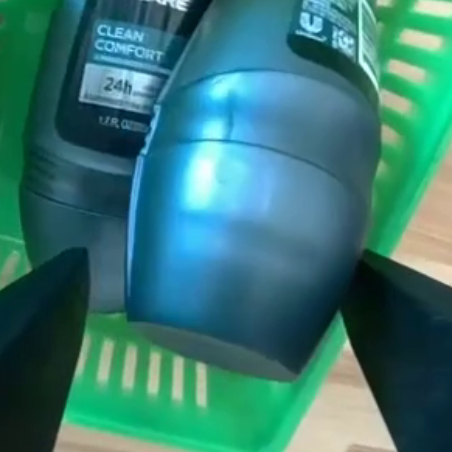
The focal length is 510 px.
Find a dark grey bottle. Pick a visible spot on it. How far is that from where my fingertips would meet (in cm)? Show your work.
Where the fingertips would meet: at (225, 277), depth ~ 10.9 cm
Dark grey bottle: at (260, 154), depth ~ 8.4 cm
Forward = object depth - fingertip depth = 8.4 - 10.9 = -2.5 cm
Right of the fingertips ~ 0.3 cm
Down from the fingertips ~ -2.5 cm
Distance = sqrt(forward**2 + right**2 + down**2) = sqrt((-2.5)**2 + 0.3**2 + (-2.5)**2) = 3.5 cm
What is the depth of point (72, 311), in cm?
8.8
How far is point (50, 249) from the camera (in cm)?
11.8
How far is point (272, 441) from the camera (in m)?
0.128
